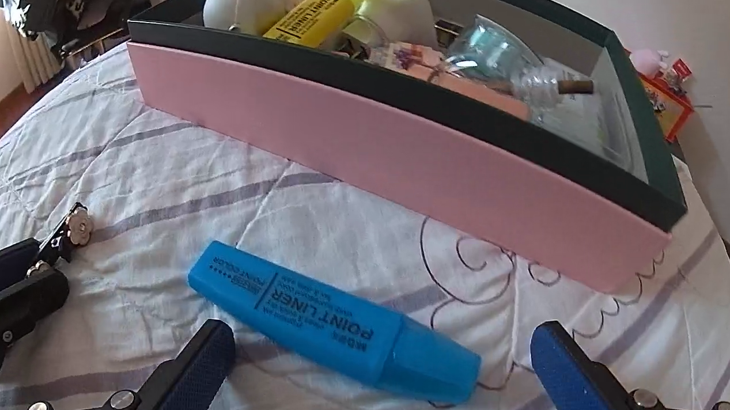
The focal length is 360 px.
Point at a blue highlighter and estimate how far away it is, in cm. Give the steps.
Pixel: (343, 332)
Opposite edges: (318, 363), (346, 292)
Span in pixels = sqrt((346 - 318)^2 + (363 - 292)^2) = 76 px
Actual span ≈ 2.4 cm
Distance = focal length * actual span / span in pixels = 360 * 2.4 / 76 = 11.4 cm
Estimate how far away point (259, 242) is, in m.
0.133
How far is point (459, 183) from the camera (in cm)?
13.2
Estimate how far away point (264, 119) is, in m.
0.150
